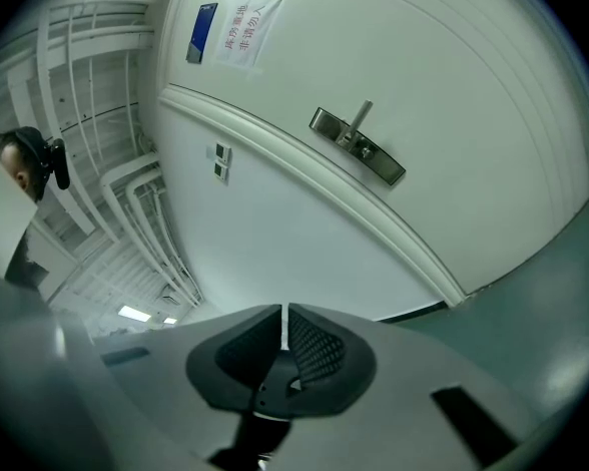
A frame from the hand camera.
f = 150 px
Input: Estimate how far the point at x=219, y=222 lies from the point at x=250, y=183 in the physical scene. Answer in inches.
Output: 20.1 in.
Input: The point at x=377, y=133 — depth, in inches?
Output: 14.6 in.
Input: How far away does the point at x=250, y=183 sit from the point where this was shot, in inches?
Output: 27.3 in.
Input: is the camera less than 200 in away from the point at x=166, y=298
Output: Yep.
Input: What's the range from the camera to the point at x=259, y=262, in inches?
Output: 44.3 in.
